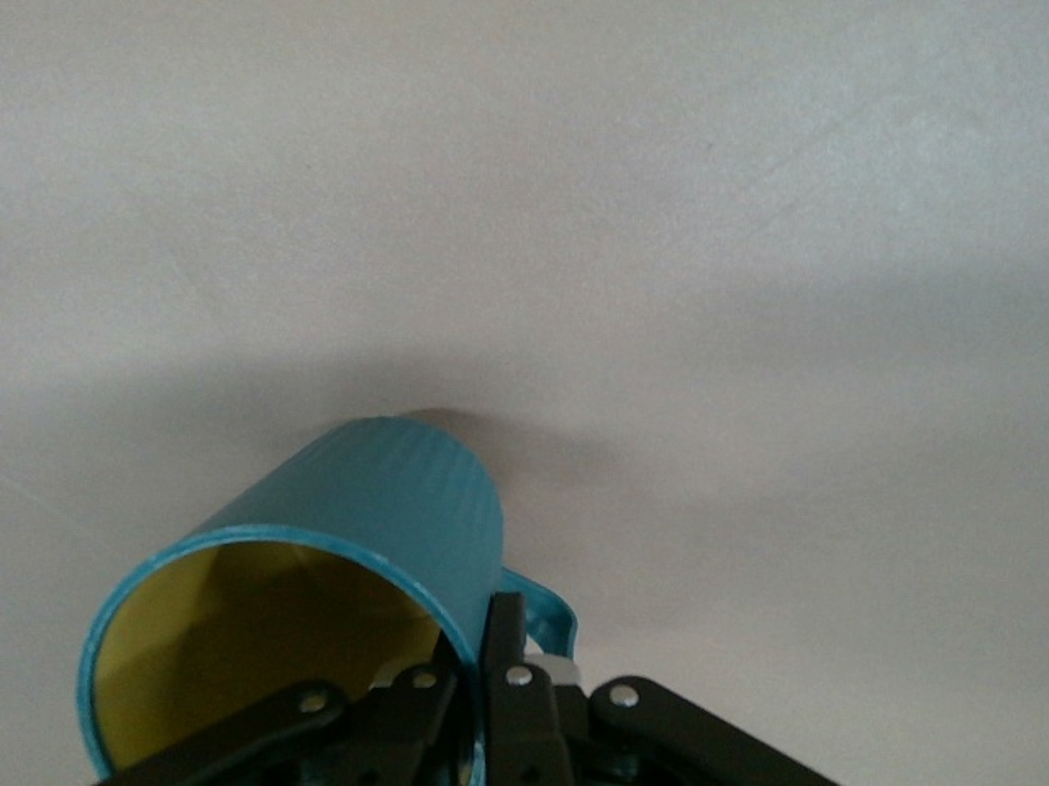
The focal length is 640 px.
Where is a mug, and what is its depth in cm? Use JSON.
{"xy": [363, 552], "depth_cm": 12.2}
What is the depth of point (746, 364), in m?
0.217
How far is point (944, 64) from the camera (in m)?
0.197
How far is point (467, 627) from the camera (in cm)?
13.0
